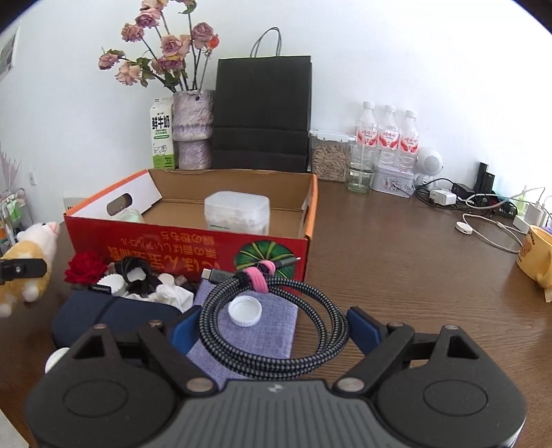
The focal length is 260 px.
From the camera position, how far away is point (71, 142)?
0.823m

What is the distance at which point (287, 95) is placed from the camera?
54.1 cm

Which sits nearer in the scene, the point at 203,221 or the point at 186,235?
the point at 186,235

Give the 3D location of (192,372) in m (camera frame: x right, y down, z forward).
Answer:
(-0.023, 0.033, 0.061)

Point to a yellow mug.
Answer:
(536, 258)

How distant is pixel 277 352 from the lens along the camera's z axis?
0.645ft

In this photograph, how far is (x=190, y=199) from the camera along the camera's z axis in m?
0.466

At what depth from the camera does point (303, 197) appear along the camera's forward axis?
0.433 meters

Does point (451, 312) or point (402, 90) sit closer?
point (451, 312)

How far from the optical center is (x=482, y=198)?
58.0cm

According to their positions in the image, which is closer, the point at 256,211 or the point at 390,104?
the point at 256,211

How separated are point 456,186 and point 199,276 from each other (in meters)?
0.742

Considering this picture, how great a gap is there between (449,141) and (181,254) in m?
0.771

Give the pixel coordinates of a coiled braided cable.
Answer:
(276, 324)

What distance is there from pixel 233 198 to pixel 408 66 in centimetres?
66.4

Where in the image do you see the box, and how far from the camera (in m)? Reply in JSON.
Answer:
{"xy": [186, 248], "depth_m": 0.246}

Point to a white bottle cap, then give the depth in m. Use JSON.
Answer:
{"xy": [244, 309], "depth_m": 0.225}

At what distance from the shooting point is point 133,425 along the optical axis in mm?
37

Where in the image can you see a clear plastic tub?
(238, 211)

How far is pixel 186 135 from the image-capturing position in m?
0.626

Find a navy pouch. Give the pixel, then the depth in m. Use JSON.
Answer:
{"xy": [109, 317], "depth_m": 0.176}

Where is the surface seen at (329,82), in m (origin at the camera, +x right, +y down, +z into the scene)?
(0.147, -0.461, 0.591)

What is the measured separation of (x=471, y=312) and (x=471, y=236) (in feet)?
0.842
